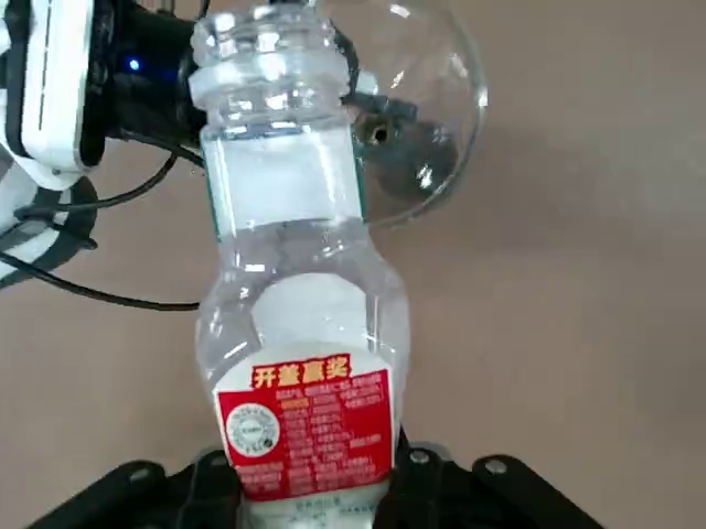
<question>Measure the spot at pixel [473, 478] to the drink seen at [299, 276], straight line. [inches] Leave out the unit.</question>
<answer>2.4</answer>
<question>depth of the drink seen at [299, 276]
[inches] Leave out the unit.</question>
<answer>4.0</answer>
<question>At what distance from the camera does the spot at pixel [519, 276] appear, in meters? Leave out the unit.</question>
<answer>0.533</answer>
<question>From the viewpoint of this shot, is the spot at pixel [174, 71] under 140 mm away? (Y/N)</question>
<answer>N</answer>
